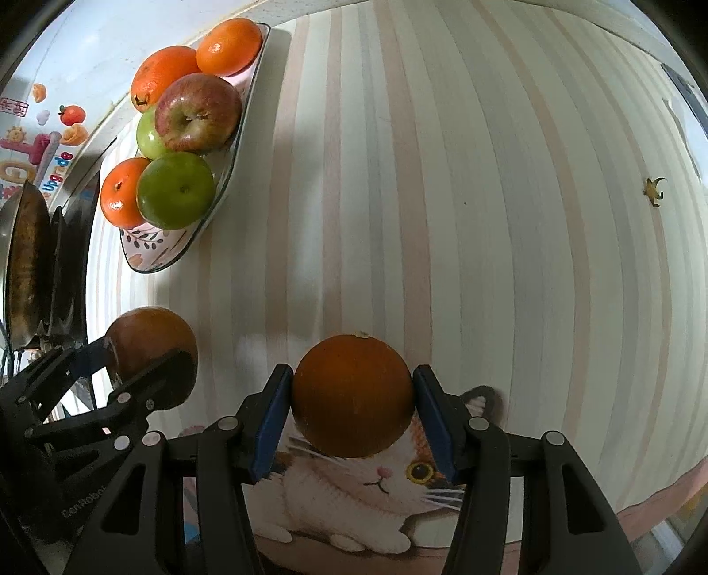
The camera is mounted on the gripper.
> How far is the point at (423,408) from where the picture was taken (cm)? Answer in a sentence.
The point at (423,408) sits 9.5 centimeters from the camera.
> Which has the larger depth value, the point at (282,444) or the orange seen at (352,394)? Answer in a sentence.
Between the point at (282,444) and the orange seen at (352,394), the more distant from the lens is the point at (282,444).
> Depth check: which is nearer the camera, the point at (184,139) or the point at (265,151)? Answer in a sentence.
From the camera's viewpoint, the closer of the point at (184,139) and the point at (265,151) is the point at (184,139).
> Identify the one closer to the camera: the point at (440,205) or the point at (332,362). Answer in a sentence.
Between the point at (332,362) and the point at (440,205), the nearer to the camera turns out to be the point at (332,362).
